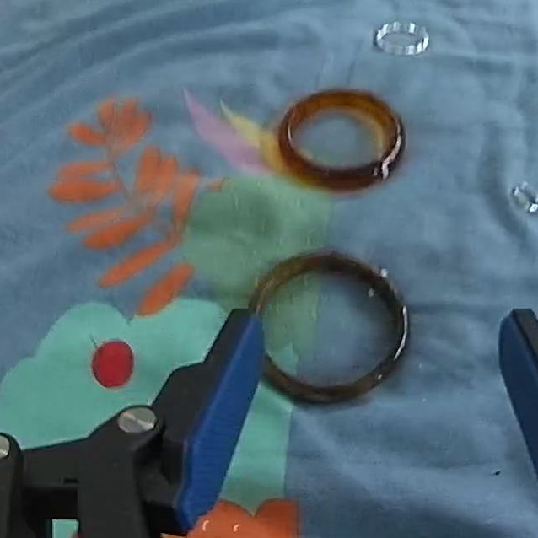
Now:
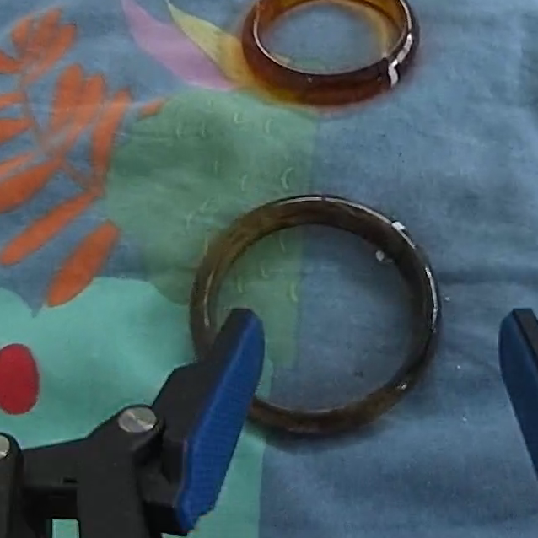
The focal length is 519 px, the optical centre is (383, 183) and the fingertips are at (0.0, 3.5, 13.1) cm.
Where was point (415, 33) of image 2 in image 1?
[402, 138]
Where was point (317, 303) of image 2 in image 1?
[328, 320]
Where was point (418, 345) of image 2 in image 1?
[394, 349]
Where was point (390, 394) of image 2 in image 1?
[372, 379]
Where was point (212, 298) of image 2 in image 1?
[259, 315]
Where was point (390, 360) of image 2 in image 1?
[375, 358]
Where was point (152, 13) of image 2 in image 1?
[210, 111]
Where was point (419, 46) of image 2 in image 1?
[404, 149]
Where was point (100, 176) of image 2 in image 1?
[179, 230]
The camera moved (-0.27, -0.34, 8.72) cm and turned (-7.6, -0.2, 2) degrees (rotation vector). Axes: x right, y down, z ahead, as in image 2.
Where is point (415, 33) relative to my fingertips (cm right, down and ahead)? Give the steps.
In image 1: (402, 138)
Lens distortion: too large to triangulate
Depth by eye ≈ 21.3 cm
Right of the camera ≈ 1.4 cm
Down from the camera ≈ -6.4 cm
From the fingertips = (right, down, depth) − fingertips = (1.4, -6.4, 21.3) − (0.0, 3.5, 13.1) = (1.4, -9.9, 8.2) cm
Is that point where the fingertips would close? no
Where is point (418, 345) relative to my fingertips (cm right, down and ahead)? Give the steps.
In image 1: (394, 349)
Lens distortion: small
With the camera's turn undone = (394, 349) rotated by (7.6, 0.2, -2) degrees = (400, 275)
Parallax in y = 275 − 345 = -70 px
Pixels from centre = 275 − 183 = 92 px
Depth = (focal length × move down − pixels from centre × move ahead) ÷ parallax = (519 × (-0.34) − 92 × 8.72) ÷ (-70) = (-176.46 − 802.24) ÷ (-70) = -978.7 ÷ (-70) = 14.0 cm
Right of the camera = (x − centre x) × depth ÷ focal length = (418 − 383) × 14.0 ÷ 519 = 0.9 cm
Down from the camera = (y − centre y) × depth ÷ focal length = (345 − 183) × 14.0 ÷ 519 = 4.4 cm
From the fingertips = (right, down, depth) − fingertips = (0.9, 4.4, 14.0) − (0.0, 3.5, 13.1) = (0.9, 0.9, 0.9) cm
Is that point where the fingertips would close? maybe
